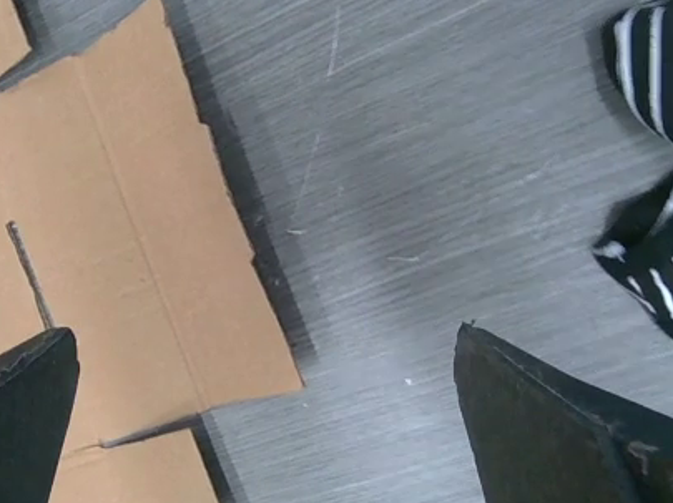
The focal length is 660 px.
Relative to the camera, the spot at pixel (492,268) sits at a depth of 27 cm.
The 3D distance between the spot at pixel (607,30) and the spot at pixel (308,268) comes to 15 cm.
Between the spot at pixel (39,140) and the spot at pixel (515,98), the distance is 22 cm.
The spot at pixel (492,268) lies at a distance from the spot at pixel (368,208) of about 6 cm.
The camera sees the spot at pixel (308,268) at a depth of 29 cm.
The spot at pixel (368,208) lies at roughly 28 cm from the camera.
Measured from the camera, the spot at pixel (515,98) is 27 cm away.
